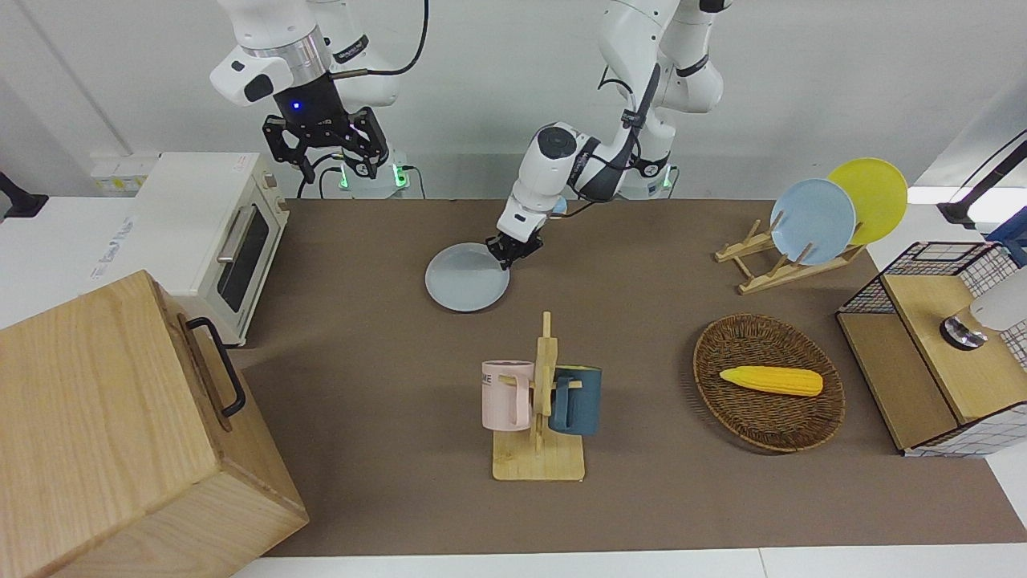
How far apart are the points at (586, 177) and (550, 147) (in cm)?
11.4
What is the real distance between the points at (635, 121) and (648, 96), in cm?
4.5
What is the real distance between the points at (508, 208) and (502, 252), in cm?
16.8
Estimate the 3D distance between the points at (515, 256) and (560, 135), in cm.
31.0
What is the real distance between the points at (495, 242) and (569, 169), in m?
0.238
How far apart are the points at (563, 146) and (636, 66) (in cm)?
18.9
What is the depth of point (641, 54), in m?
0.833
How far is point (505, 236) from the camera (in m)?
1.001
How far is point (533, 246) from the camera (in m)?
1.059
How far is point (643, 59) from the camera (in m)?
0.836
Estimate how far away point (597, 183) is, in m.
0.901
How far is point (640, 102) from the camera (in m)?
0.863
